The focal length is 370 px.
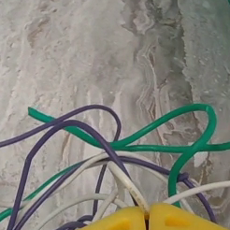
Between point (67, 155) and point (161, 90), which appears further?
point (161, 90)

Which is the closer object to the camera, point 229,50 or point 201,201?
point 201,201

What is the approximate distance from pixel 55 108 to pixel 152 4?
0.159 m

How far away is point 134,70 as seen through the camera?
32.1 centimetres

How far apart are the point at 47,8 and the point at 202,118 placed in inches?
6.59

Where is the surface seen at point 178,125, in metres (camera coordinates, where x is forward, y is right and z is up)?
(0.312, 0.054, -0.009)

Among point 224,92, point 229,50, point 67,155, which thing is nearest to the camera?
point 67,155

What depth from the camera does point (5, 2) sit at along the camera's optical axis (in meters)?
0.303

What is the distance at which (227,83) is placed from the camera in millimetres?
354

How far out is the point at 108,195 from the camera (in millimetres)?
257

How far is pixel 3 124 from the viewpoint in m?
0.262

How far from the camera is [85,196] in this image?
0.253 metres

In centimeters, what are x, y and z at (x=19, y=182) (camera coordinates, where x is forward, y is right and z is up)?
(25.0, -6.3, -4.4)

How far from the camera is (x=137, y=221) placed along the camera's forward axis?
0.083 m

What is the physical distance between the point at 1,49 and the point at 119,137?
4.49 inches

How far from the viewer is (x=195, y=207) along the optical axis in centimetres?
28.7

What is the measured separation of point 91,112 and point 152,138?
5.5cm

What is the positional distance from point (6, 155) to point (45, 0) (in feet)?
0.469

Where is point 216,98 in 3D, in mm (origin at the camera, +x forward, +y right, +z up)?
(341, 96, 16)

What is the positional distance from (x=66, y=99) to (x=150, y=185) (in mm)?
92

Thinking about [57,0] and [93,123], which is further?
[57,0]

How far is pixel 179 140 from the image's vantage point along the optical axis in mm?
308

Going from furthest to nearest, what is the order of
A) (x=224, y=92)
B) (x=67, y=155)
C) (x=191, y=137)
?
(x=224, y=92)
(x=191, y=137)
(x=67, y=155)
